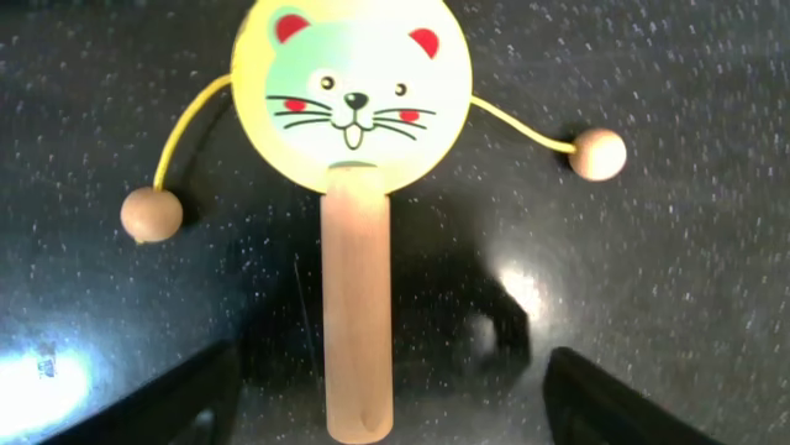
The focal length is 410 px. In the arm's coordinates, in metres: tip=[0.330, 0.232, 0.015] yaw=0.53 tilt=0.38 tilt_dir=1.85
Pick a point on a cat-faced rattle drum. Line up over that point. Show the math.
Cat-faced rattle drum: at (336, 140)
Where the gripper would land: (394, 350)
Gap right in the picture ≈ -0.014 m
Gap up in the picture ≈ 0.050 m
Picture right, in the arm's axes = (cos(yaw), sin(yaw)) = (cos(0.53), sin(0.53)) = (0.863, 0.506)
Picture up, in the arm's axes = (-sin(yaw), cos(yaw)) = (-0.506, 0.863)
Move = gap right * picture right + gap up * picture up = -0.014 * (0.863, 0.506) + 0.050 * (-0.506, 0.863) = (-0.037, 0.036) m
New position = tip + move = (0.330, 0.232) + (-0.037, 0.036) = (0.293, 0.268) m
Length of the move = sqrt((-0.037)^2 + 0.036^2) = 0.052 m
Already lined up (within 0.02 m)? 0.052 >= 0.02, so no
